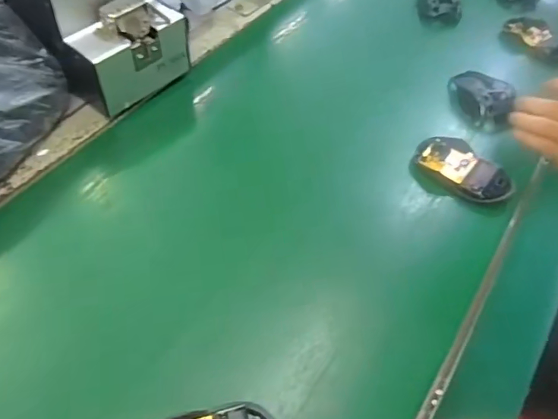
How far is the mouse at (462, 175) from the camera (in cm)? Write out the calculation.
Endpoints: (422, 141), (505, 200)
Real size ≈ 10.5 cm
Size in pixels = √((505 - 422)² + (200 - 141)²) = 102 px
Focal length ≈ 470 px
Distance = focal length × real size / size in pixels = 470 × 10.5 / 102 = 48.4 cm
